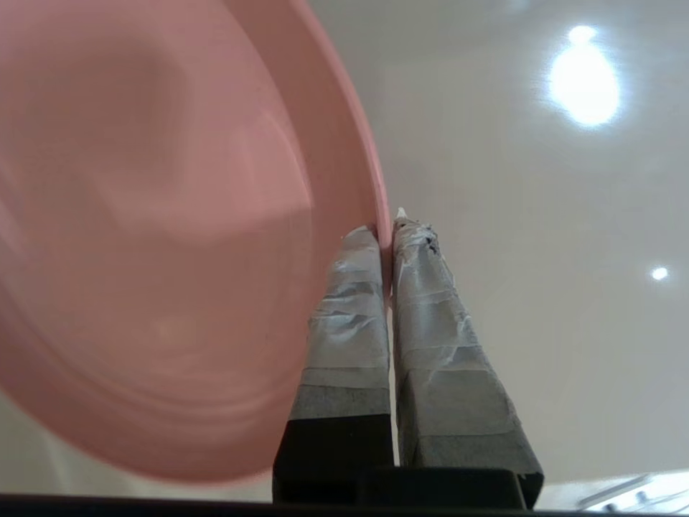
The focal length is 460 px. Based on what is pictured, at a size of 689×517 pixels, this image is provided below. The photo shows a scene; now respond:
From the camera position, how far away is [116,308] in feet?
0.638

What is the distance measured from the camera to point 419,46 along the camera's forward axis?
0.151 metres

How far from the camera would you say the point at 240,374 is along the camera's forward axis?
188 mm

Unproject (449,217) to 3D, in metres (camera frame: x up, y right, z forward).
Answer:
(0.015, 0.039, 0.170)

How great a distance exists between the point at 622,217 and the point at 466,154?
0.065 metres

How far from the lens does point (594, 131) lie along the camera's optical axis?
160 mm

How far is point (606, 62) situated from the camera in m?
0.153

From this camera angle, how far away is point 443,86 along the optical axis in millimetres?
155

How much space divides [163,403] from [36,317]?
0.212ft

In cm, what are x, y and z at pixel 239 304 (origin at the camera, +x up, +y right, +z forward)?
(-1.9, -4.2, 18.5)

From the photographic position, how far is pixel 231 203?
0.173 m

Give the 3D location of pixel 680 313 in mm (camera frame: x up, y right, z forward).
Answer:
(-22, 136, 183)

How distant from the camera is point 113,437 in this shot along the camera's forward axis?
0.615 ft

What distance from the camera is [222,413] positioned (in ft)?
0.614

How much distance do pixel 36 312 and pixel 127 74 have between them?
0.107 meters

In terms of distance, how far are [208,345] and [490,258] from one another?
0.119m

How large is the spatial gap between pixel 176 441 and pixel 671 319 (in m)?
0.207

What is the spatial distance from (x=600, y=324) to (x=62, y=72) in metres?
0.227
